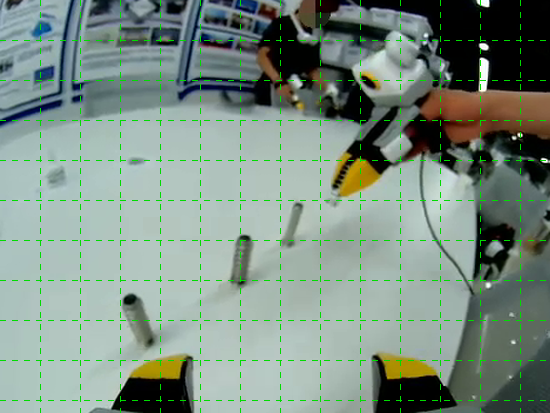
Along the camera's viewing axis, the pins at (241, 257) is twenty-two centimetres out.
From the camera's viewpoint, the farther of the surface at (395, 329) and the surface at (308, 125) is the surface at (308, 125).
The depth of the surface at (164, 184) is thirty-eight centimetres.
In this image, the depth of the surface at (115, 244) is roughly twenty-five centimetres.
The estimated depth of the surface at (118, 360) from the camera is fourteen centimetres.
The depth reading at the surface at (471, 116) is twenty-one centimetres.
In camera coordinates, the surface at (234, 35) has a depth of two hundred three centimetres.
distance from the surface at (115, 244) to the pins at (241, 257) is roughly sixteen centimetres
